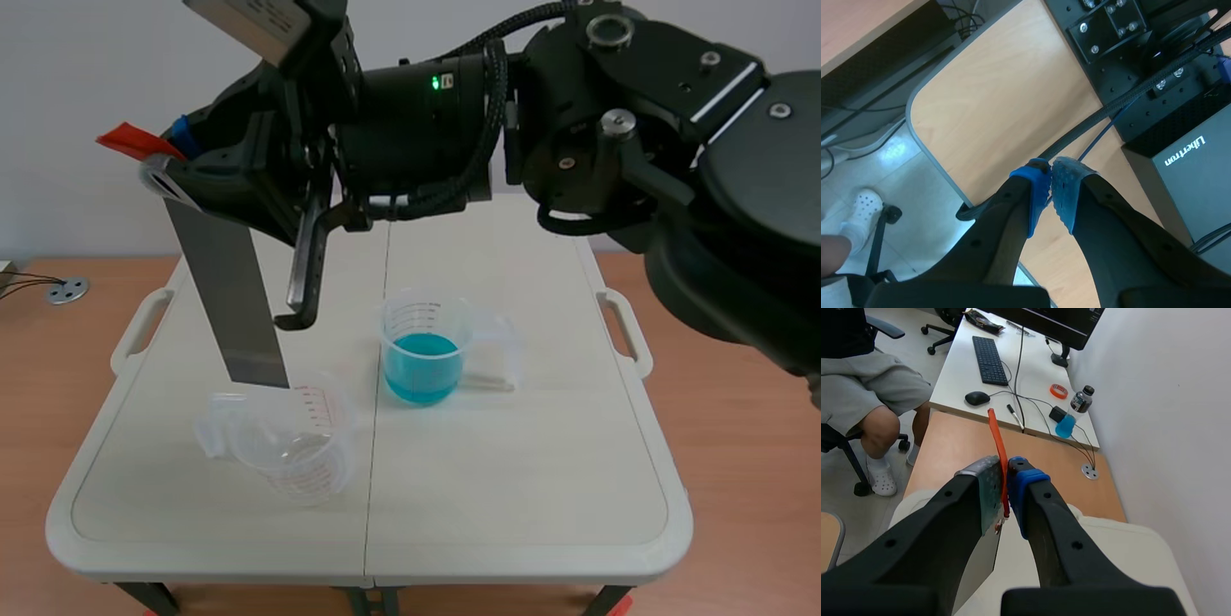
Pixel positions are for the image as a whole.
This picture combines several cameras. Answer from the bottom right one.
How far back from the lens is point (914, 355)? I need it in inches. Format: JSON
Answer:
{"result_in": 85.1}
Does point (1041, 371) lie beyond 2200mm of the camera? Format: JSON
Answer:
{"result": false}
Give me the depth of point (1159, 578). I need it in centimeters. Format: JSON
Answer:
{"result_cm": 46.7}
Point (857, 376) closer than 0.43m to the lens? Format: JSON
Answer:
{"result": false}
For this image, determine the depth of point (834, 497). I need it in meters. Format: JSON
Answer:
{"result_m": 1.229}
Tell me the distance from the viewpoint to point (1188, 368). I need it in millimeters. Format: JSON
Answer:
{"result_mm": 735}
